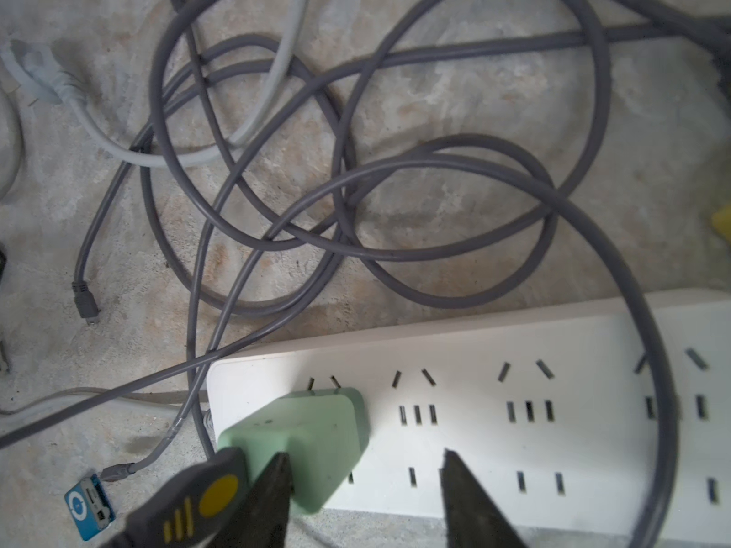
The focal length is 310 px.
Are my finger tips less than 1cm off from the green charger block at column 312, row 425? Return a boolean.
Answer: false
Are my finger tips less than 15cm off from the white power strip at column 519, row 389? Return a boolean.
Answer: true
